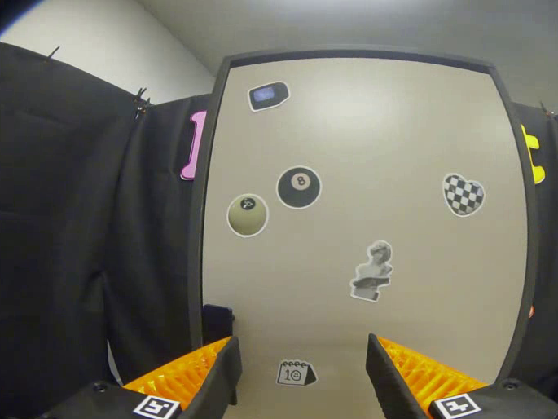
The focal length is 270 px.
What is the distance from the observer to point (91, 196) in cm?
76.4

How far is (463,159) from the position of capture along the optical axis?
0.22 m

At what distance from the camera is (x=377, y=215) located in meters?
0.23

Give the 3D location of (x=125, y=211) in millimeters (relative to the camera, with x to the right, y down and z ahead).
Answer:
(-538, -5, 797)

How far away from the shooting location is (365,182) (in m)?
0.24

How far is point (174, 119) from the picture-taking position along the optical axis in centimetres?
95.5

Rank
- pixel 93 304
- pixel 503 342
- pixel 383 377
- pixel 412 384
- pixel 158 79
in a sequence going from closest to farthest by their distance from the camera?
pixel 412 384, pixel 383 377, pixel 503 342, pixel 93 304, pixel 158 79

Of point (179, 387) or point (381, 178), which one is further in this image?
point (381, 178)

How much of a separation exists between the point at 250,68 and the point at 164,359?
954 millimetres

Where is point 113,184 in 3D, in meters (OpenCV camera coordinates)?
(-0.609, -0.117, 0.818)

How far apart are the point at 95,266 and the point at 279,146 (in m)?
0.81

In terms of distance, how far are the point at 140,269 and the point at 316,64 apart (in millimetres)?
815

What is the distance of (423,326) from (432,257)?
7.8 cm

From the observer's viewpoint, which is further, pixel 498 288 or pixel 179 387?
pixel 498 288

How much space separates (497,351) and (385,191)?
0.24 metres

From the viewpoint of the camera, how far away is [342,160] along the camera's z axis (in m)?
0.25

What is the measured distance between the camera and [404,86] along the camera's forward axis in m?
0.25

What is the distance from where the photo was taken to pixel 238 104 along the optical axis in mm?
300

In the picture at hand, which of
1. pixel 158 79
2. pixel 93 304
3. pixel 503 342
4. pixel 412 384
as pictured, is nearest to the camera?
pixel 412 384

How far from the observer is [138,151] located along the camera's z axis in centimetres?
88.1

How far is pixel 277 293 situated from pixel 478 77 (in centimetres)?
40.5

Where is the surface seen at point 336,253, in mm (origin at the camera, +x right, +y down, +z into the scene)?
(53, 46, 234)

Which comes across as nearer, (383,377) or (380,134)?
(383,377)
